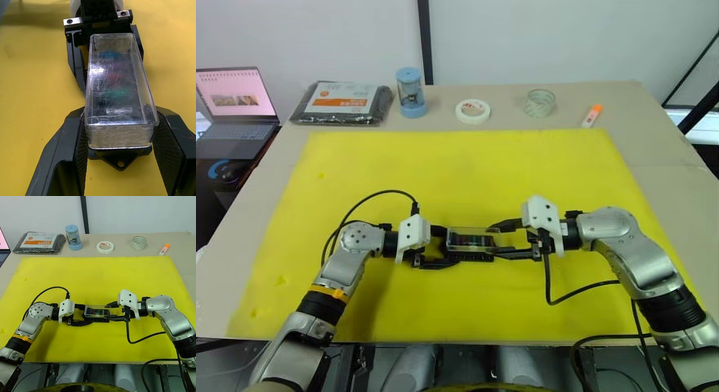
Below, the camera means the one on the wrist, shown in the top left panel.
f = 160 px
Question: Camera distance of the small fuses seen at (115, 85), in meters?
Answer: I'd say 0.098 m.

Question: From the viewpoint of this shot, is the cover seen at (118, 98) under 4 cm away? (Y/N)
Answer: N

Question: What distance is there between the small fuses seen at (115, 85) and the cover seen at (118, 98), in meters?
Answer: Around 0.011 m, point to point.

